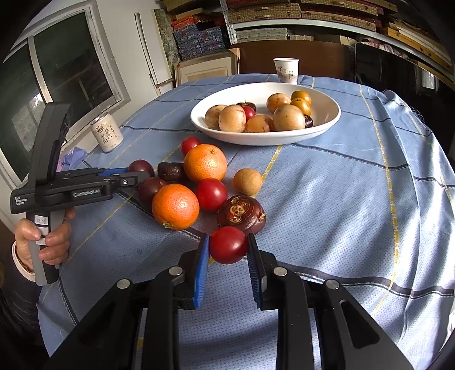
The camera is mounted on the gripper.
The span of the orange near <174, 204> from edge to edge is 4.3 centimeters.
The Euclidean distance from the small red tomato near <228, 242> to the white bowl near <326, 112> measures 27.5 centimeters.
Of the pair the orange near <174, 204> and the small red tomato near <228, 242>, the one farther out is the orange.
